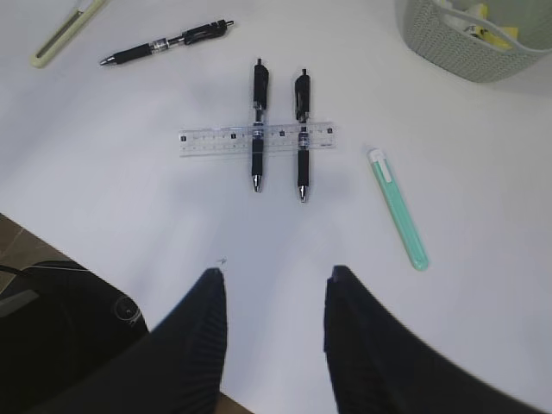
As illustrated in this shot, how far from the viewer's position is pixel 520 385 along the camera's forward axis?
1.304 ft

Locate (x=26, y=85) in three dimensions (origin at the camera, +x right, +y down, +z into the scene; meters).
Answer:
(-0.263, -0.109, 0.446)

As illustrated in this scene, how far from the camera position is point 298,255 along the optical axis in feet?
1.366

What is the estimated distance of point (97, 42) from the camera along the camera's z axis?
462 mm

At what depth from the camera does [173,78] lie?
45.6 cm

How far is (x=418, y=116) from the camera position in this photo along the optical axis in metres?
0.459

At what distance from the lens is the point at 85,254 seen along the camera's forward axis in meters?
0.407

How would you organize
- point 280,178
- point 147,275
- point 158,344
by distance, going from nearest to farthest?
point 158,344
point 147,275
point 280,178

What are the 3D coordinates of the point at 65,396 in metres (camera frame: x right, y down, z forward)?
(-0.031, 0.030, 0.062)

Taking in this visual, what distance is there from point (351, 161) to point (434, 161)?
88 millimetres

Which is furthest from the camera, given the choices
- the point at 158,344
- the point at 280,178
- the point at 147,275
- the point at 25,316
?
the point at 25,316

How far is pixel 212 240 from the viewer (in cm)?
41.6

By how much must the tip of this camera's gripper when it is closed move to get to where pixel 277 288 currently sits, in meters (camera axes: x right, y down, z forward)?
(0.001, 0.069, 0.287)

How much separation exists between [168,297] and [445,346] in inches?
10.46

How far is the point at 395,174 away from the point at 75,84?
0.349m

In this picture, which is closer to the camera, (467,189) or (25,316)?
(467,189)

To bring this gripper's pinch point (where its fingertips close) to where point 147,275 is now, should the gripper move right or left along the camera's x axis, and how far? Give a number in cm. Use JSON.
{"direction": "left", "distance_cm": 12.3}

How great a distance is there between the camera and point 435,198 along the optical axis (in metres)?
0.437

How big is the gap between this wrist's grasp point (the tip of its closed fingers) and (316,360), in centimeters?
30.6

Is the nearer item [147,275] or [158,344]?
[158,344]

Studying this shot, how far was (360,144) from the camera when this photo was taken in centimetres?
44.8

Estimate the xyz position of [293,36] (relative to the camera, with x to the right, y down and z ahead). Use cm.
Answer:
(1.8, -17.2, 47.5)

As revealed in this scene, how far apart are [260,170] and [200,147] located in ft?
0.213

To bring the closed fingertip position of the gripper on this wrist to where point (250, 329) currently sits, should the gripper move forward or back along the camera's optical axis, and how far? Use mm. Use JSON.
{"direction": "forward", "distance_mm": 277}

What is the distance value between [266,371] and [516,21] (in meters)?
0.469

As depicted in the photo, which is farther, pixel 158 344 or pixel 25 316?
pixel 25 316

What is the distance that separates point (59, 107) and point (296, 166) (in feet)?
0.831
